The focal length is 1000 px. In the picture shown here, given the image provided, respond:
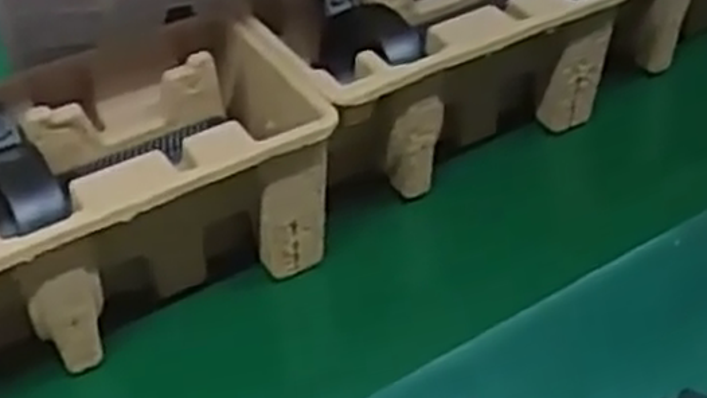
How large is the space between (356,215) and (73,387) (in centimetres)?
19.9

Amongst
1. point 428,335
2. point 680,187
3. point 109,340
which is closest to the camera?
point 109,340

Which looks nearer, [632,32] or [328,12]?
[328,12]

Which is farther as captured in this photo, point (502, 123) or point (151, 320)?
point (502, 123)

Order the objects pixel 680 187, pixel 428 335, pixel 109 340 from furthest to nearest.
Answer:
pixel 680 187, pixel 428 335, pixel 109 340

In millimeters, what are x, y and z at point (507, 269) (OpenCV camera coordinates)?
(99, 45, 648)

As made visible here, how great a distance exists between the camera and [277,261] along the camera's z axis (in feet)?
1.92

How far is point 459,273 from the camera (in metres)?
0.64

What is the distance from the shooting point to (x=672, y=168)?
2.422 ft

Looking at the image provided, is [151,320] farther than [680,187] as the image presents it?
No

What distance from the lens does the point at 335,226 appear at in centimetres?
63.2

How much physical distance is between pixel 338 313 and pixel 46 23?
26.5 centimetres

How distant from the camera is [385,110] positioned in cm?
59.2

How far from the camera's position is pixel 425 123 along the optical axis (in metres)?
0.60

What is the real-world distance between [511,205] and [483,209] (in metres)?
0.03

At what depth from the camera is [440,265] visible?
643 millimetres

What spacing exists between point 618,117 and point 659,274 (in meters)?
0.21

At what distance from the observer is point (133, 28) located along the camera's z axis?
2.131 feet

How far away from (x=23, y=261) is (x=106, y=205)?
0.05 m

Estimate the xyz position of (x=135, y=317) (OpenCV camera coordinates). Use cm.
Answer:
(-12.5, 6.8, 57.9)

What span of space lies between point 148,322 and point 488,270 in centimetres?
21.6

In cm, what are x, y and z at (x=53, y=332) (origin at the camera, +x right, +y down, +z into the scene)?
(-15.4, 6.8, 51.9)

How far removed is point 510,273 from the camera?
0.65 m
